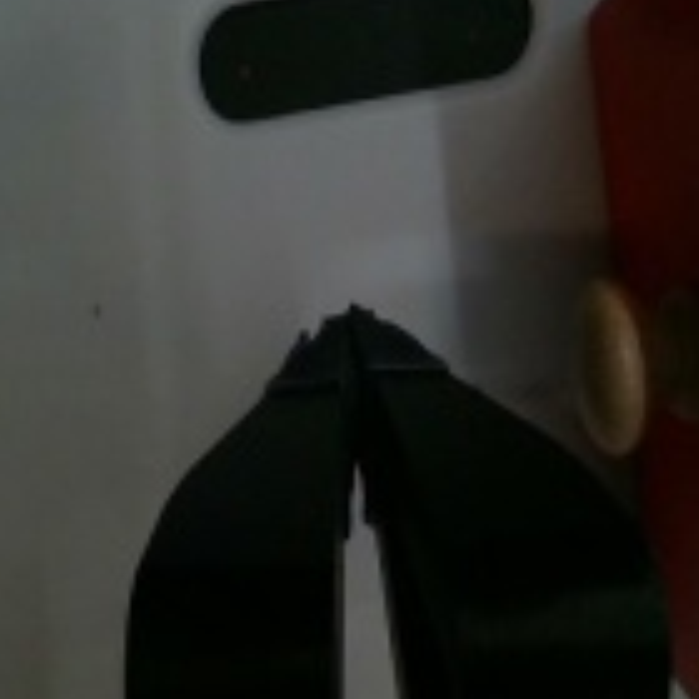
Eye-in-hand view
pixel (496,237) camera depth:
192 mm
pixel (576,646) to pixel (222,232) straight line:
137 mm
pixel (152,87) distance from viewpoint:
194 mm
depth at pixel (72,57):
194 mm
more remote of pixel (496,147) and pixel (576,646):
pixel (496,147)
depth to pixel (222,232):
194 mm
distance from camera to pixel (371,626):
194 mm
